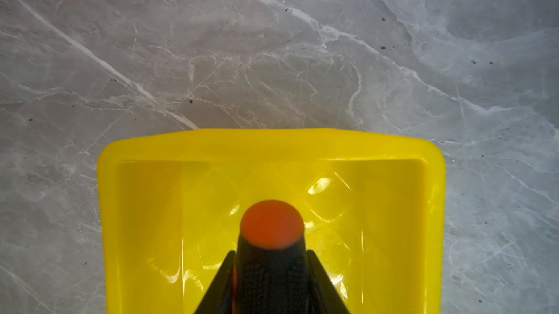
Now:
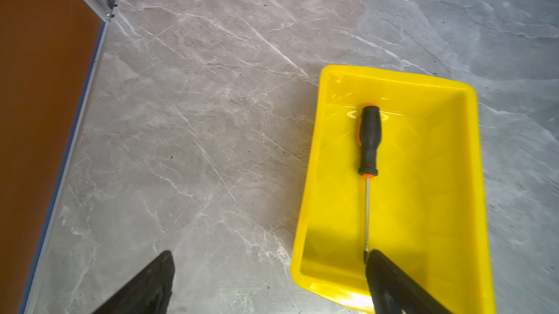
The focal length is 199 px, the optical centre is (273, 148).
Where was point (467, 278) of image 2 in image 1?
out of view
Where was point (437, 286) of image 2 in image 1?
out of view
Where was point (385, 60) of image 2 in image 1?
[291, 33]
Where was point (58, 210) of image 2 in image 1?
out of view
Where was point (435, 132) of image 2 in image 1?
[374, 196]
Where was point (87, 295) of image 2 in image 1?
out of view
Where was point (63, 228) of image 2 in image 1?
out of view
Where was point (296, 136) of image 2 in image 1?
hidden
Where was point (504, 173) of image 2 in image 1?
[480, 222]
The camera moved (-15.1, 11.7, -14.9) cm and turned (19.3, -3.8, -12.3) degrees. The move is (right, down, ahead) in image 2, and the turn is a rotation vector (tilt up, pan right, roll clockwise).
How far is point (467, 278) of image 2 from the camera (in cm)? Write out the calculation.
In image 1: out of view, so can't triangulate
Depth by eye ≈ 19.0 cm
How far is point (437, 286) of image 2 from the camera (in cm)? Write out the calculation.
In image 1: out of view, so can't triangulate
Depth by eye ≈ 22.2 cm
